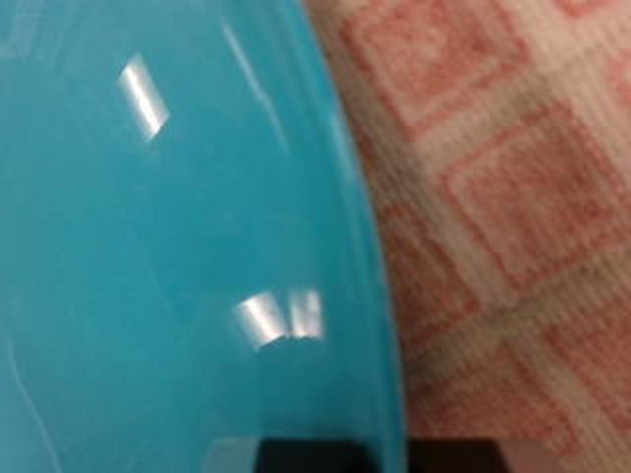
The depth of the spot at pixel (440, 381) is 8.0 cm.
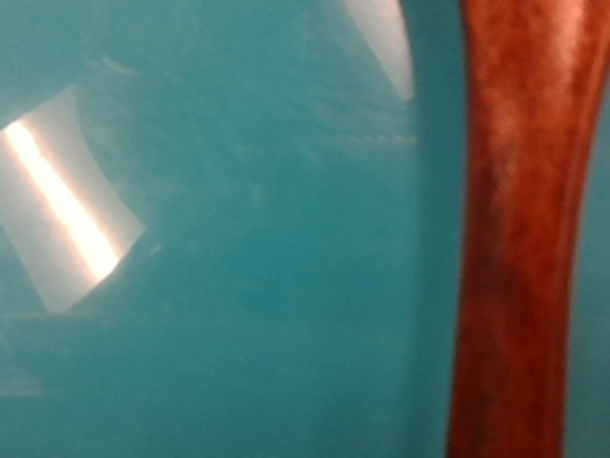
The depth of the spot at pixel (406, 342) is 7.6 cm.
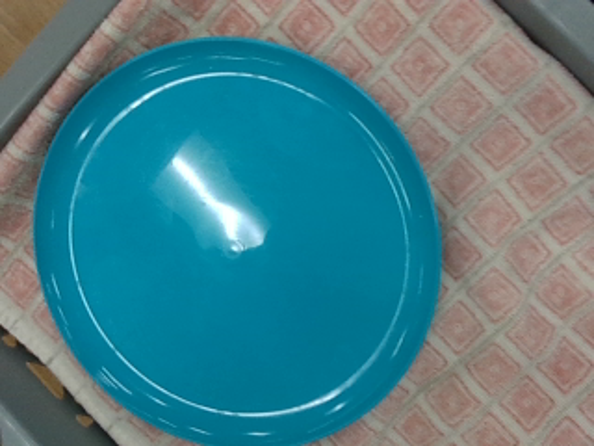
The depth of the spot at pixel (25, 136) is 23.7 cm.
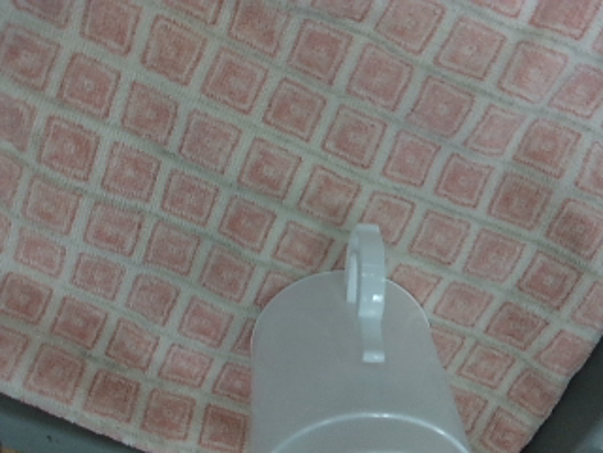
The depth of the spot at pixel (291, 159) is 19.8 cm.
